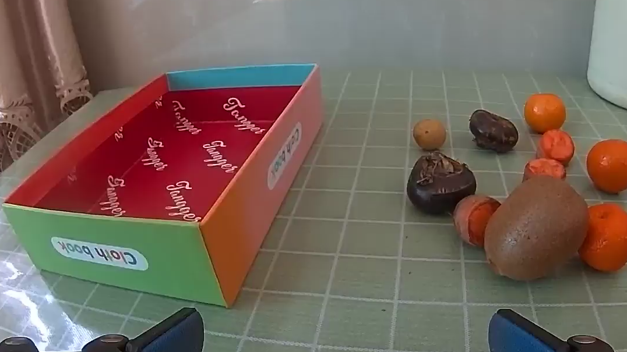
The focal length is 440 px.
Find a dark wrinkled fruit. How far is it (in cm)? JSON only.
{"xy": [440, 182], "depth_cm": 28.1}
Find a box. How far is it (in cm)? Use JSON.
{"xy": [165, 198], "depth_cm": 32.7}
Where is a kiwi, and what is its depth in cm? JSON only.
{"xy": [537, 229], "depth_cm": 21.3}
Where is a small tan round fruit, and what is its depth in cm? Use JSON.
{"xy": [427, 132], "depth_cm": 35.0}
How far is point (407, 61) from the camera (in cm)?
56.1
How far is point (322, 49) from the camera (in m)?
0.57
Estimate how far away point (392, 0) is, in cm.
51.8
